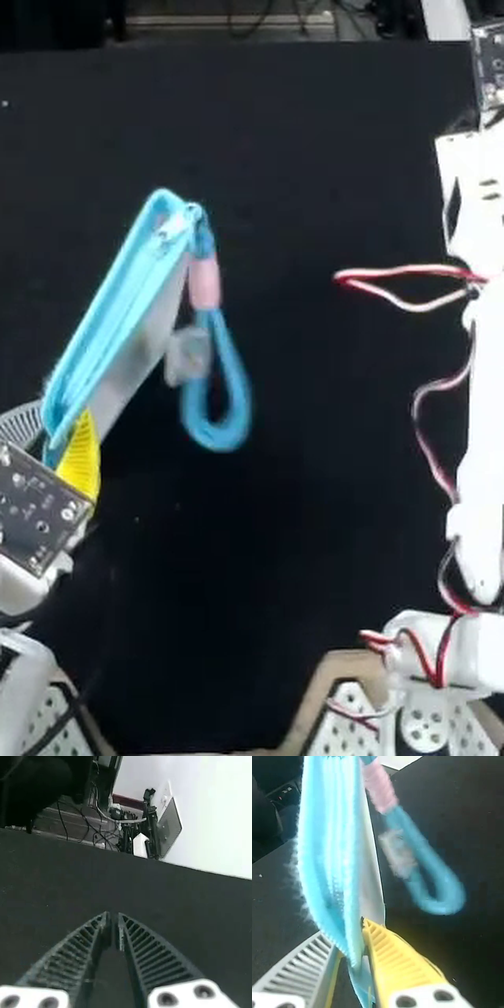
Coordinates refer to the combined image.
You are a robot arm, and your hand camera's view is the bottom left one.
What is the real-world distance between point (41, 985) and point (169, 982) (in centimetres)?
4.4

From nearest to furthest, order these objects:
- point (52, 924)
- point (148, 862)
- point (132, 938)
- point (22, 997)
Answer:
point (22, 997) → point (132, 938) → point (52, 924) → point (148, 862)

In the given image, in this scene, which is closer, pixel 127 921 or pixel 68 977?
pixel 68 977

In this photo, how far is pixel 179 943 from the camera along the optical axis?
0.992 ft

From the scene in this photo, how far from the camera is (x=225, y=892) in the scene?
37.2 centimetres

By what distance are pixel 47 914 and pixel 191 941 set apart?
7.23 inches

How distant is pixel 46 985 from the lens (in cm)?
8.3

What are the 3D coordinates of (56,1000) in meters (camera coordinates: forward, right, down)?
(0.074, -0.021, 0.036)

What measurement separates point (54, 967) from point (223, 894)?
1.084 ft

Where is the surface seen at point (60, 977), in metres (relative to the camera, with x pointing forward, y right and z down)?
(0.086, -0.023, 0.034)

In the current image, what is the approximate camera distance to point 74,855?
0.334 meters

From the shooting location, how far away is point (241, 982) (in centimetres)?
29.6

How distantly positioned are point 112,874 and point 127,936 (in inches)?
8.88

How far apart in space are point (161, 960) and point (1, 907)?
0.765ft

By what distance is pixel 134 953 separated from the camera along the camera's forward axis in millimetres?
99

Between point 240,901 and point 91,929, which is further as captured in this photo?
point 240,901

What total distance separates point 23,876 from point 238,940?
298 mm

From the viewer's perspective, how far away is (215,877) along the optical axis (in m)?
0.385

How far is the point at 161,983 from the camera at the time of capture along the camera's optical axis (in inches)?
3.27

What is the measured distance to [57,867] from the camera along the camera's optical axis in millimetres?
316

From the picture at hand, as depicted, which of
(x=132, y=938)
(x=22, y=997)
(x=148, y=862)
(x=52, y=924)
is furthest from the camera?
(x=148, y=862)

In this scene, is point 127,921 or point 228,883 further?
point 228,883

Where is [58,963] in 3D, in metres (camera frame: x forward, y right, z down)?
(0.092, -0.026, 0.031)
